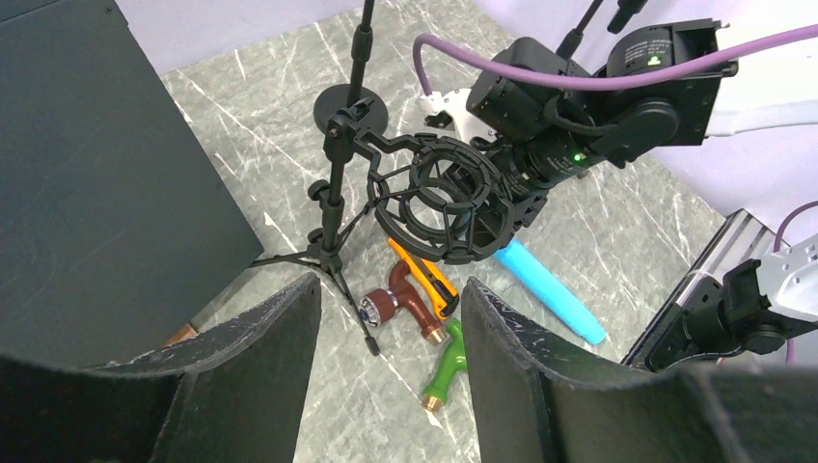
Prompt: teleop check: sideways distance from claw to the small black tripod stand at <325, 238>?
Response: left by 7.8 cm

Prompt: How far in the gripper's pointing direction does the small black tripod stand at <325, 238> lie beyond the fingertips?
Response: 17.8 cm

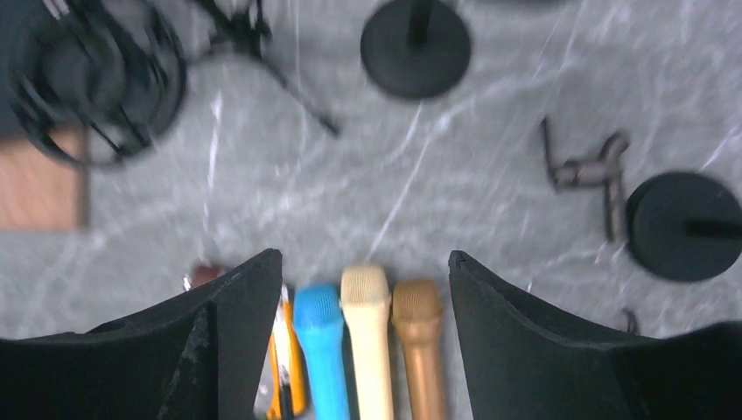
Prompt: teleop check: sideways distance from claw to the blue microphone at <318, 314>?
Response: left by 4.9 cm

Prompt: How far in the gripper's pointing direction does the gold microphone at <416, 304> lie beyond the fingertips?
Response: 7.2 cm

